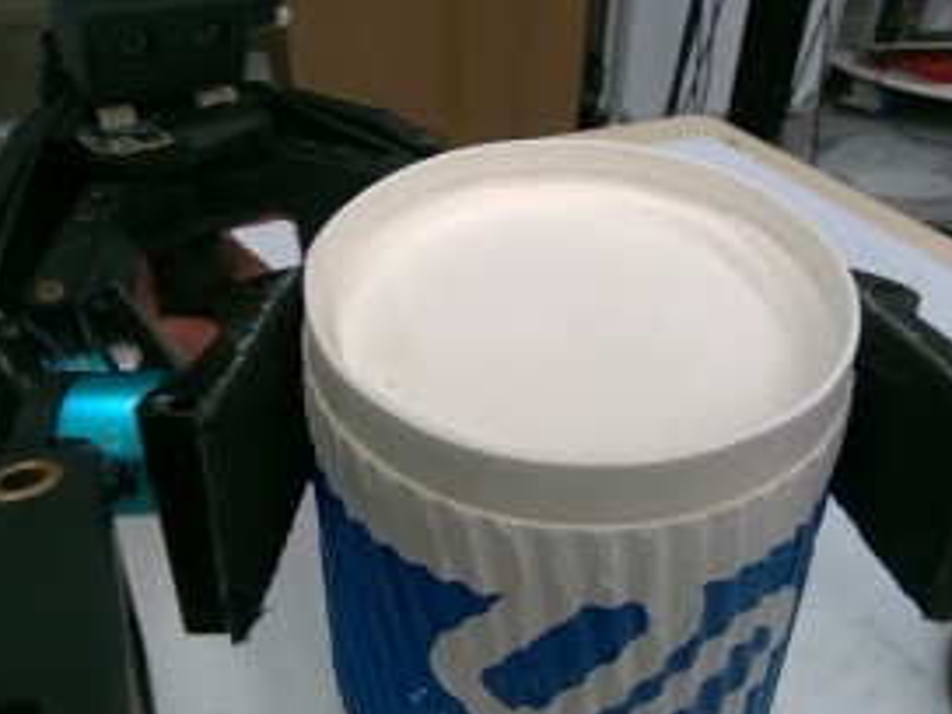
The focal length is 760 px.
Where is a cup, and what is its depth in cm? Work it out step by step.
Location: (582, 306)
Edge pixels: (320, 460), (831, 460)
Apparent size = 831 - 320 = 511 px
Real size: about 5.2 cm
Distance = focal length * real size / apparent size = 760 * 5.2 / 511 = 7.7 cm
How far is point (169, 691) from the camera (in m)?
0.247
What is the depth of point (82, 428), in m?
0.079
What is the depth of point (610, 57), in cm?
201.0
